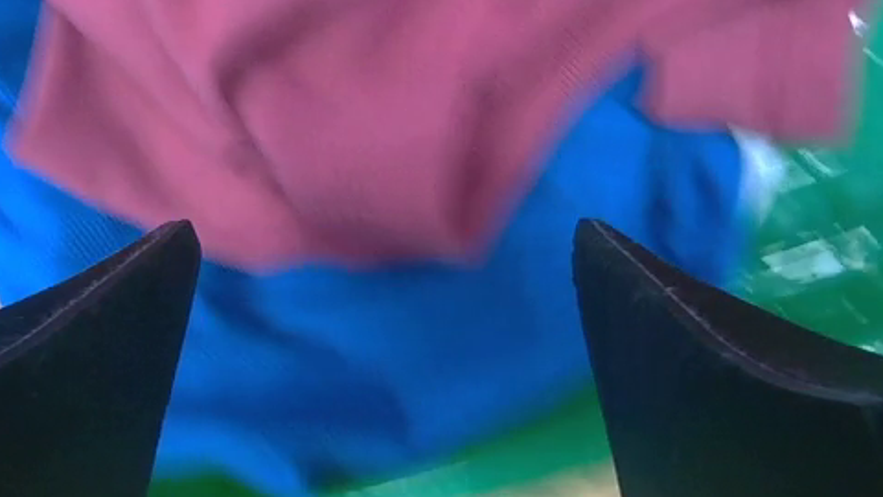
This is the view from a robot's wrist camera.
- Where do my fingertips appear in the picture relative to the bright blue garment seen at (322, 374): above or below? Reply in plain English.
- In the picture, the fingertips are above the bright blue garment seen at (322, 374).
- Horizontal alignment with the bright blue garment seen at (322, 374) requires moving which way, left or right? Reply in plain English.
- The bright blue garment seen at (322, 374) is positioned to the gripper's left.
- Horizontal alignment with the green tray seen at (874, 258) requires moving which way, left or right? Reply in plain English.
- The green tray seen at (874, 258) is positioned to the gripper's right.
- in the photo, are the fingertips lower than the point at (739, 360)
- No.
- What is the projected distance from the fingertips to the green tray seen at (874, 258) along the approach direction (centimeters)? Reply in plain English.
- Counting only the direction the gripper points, the green tray seen at (874, 258) is ahead of the jaw tips by 2.8 cm.
